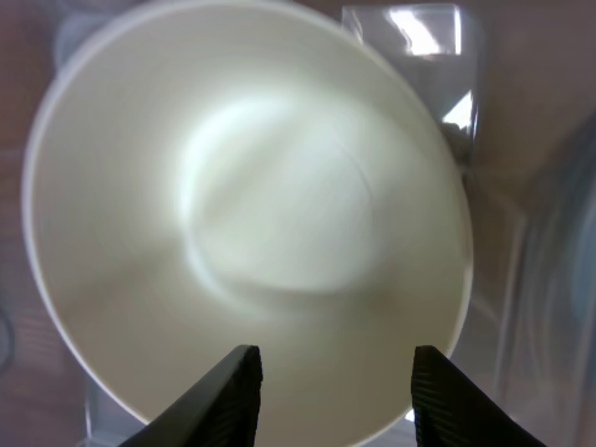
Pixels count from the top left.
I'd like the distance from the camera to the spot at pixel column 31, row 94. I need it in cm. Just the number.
27.1
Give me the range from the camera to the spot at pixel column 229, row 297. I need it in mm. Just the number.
201
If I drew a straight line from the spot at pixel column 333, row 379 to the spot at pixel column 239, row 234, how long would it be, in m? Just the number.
0.078
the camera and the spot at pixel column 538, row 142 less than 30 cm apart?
yes
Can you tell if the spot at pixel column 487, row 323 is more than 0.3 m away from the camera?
no
